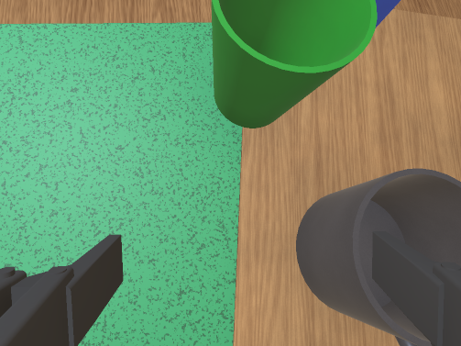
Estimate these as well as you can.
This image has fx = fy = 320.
| left/right shift for the mug @ (401,212) | right 11.0 centimetres |
| tool-frame planar fingertip move to the cup @ (284,22) | right 2.9 centimetres; up 11.8 centimetres |
| in-plane offset from the gripper's centerline to the point at (374,91) | right 11.2 centimetres; up 7.8 centimetres |
